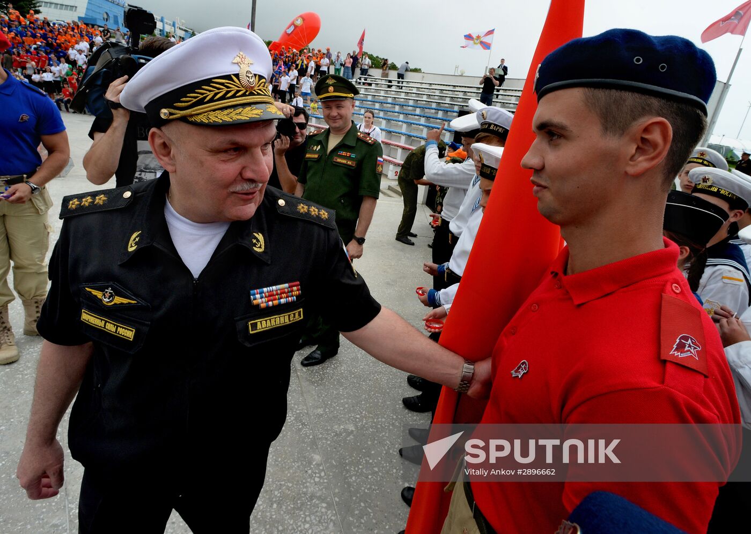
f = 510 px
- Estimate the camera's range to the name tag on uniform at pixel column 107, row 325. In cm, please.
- 92.3 cm
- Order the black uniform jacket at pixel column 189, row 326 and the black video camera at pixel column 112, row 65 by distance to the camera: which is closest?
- The black uniform jacket
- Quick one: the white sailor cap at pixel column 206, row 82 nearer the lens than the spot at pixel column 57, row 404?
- Yes
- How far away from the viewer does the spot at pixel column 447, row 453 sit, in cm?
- 111.2 cm
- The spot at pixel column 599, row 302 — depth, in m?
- 0.761 m
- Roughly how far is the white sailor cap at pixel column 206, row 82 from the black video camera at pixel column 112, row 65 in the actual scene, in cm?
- 104.8 cm
